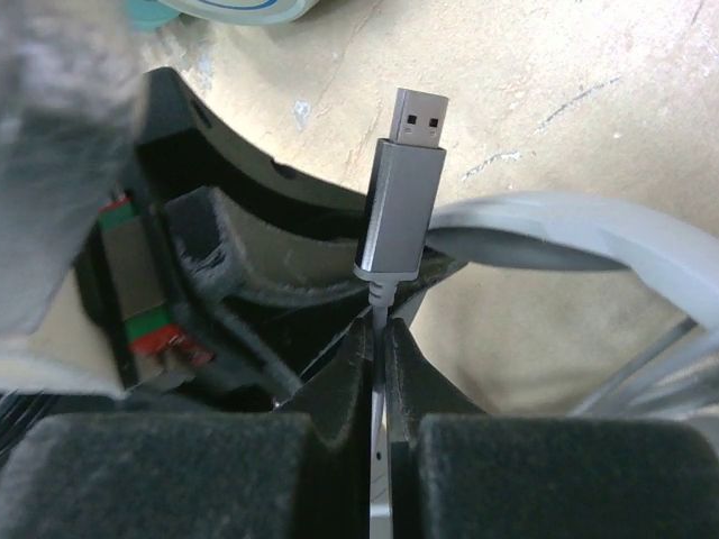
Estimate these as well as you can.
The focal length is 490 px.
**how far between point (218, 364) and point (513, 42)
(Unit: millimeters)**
approximately 173 millimeters

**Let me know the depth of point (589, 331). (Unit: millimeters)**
approximately 198 millimeters

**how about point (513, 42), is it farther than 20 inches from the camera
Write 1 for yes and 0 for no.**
0

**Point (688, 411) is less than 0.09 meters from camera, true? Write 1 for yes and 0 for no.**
0

